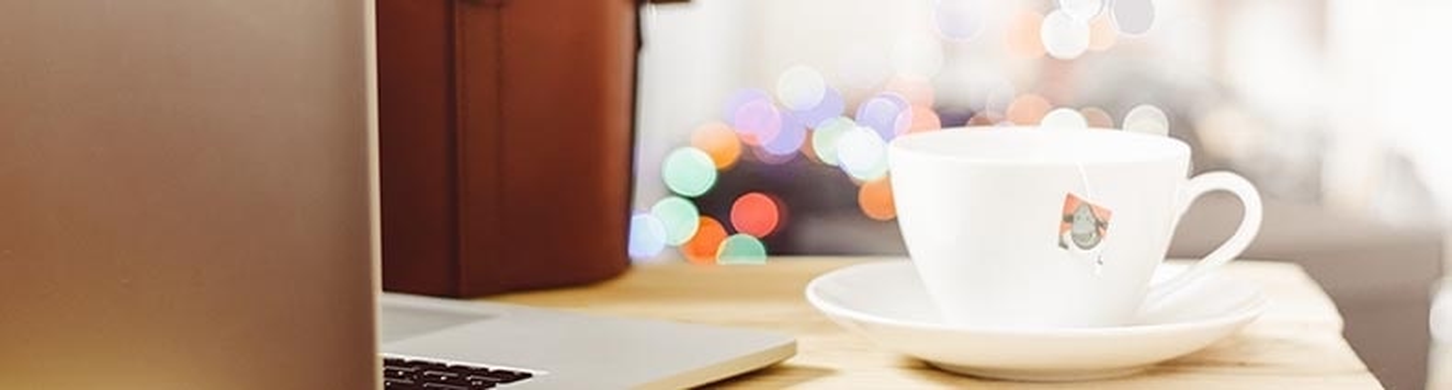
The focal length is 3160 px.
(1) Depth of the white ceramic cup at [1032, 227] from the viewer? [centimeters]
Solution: 102.2 cm.
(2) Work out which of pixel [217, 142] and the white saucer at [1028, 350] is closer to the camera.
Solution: Pixel [217, 142].
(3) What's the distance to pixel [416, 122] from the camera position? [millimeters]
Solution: 1184 mm.
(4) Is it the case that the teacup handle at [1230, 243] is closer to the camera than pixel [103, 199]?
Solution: No.
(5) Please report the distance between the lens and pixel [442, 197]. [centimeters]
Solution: 119.6 cm.
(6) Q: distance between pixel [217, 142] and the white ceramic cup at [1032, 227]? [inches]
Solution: 11.9 in.
